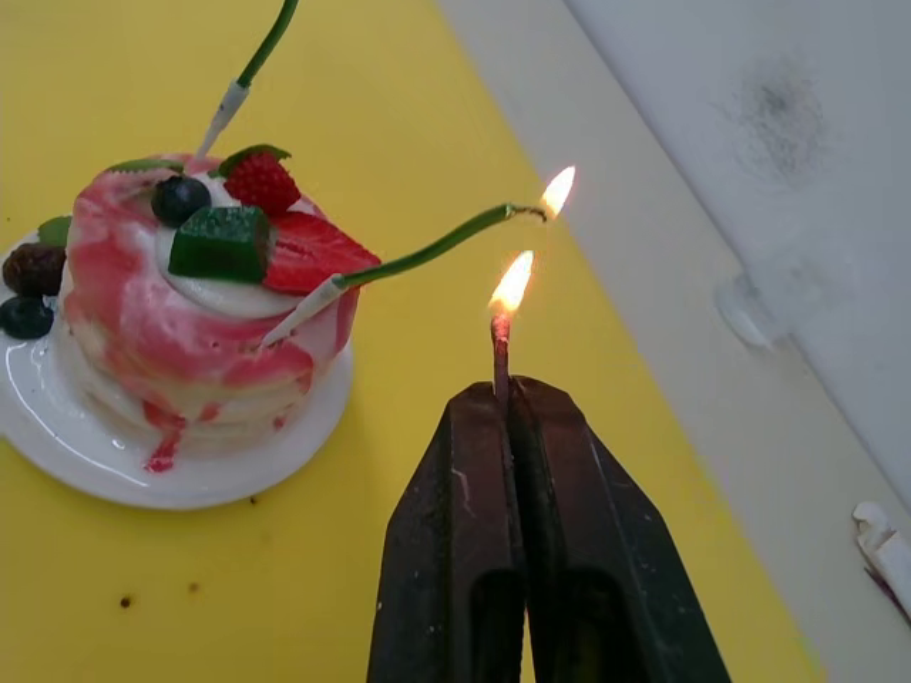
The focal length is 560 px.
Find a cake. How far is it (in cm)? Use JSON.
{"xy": [194, 252], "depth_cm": 13.9}
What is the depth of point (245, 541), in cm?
18.2
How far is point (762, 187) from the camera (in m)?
0.52
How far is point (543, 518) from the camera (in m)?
0.07
